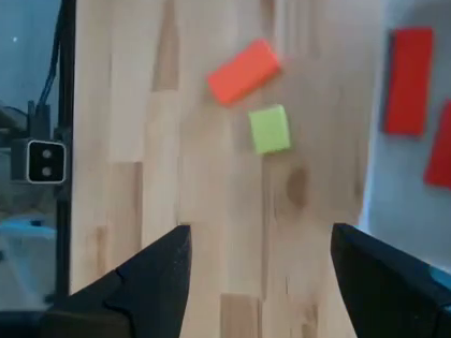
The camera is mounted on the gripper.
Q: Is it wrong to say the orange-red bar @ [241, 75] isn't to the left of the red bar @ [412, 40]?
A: yes
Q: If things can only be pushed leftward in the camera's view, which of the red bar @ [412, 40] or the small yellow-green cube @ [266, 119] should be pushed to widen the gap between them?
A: the small yellow-green cube
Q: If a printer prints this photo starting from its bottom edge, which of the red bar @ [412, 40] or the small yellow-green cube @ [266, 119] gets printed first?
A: the small yellow-green cube
